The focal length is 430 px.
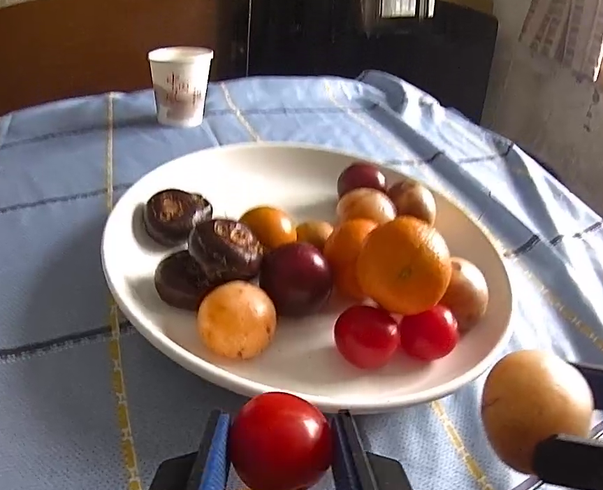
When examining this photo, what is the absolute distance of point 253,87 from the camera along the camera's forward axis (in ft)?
1.93

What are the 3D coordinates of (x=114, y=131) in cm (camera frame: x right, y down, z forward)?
(-21.1, -13.8, 45.3)

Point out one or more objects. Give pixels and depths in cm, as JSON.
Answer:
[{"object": "red cherry tomato", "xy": [280, 443], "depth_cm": 10.5}, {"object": "paper cup", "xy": [179, 87], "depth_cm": 43.9}, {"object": "white plate", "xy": [286, 372], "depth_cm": 20.2}]

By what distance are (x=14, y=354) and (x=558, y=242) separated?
453 mm

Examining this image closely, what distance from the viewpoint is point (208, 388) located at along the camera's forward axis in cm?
20.0

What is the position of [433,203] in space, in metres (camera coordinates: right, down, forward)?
(0.096, -0.032, 0.305)

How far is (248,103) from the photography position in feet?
1.80

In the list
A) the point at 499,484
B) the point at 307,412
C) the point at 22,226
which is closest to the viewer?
the point at 307,412

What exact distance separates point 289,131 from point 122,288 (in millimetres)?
338

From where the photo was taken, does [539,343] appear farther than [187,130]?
No

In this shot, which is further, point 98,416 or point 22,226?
point 22,226

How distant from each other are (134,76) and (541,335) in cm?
122.2

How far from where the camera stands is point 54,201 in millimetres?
322

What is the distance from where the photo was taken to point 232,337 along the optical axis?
192 millimetres

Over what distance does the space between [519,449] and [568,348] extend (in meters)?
0.20

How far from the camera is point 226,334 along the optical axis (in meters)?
0.19

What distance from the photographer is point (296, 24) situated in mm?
1172

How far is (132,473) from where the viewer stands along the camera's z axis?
15.7cm
